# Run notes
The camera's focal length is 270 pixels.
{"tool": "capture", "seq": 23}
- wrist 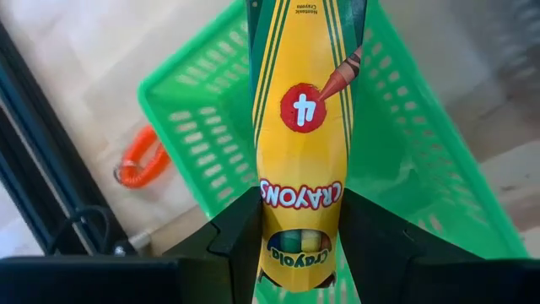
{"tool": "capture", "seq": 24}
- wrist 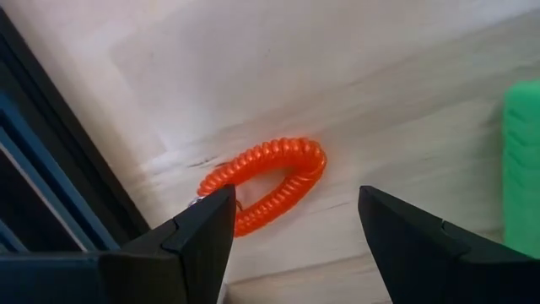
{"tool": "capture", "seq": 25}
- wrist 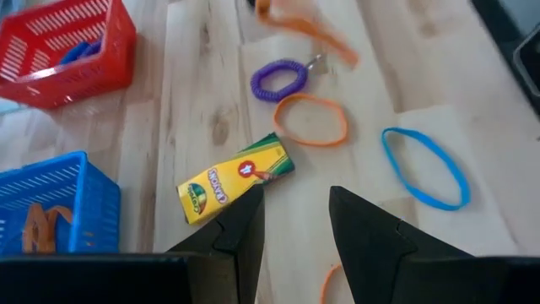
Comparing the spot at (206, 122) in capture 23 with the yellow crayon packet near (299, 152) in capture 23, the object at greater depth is the spot at (206, 122) in capture 23.
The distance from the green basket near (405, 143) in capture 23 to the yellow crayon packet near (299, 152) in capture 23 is 9.8 cm.
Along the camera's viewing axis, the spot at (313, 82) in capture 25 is 25.7 cm out.
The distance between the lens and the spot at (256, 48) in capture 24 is 9.8 cm.
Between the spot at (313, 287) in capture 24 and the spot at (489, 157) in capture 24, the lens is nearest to the spot at (489, 157) in capture 24.
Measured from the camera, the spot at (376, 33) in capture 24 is 8.9 cm away.
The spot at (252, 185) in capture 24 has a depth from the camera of 12.0 cm.
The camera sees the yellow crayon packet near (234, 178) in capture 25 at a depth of 22.5 cm.
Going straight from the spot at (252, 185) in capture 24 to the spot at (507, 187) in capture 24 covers 9.5 cm.
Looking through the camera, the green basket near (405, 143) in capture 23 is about 15.4 cm away.
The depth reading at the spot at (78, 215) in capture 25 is 19.3 cm.
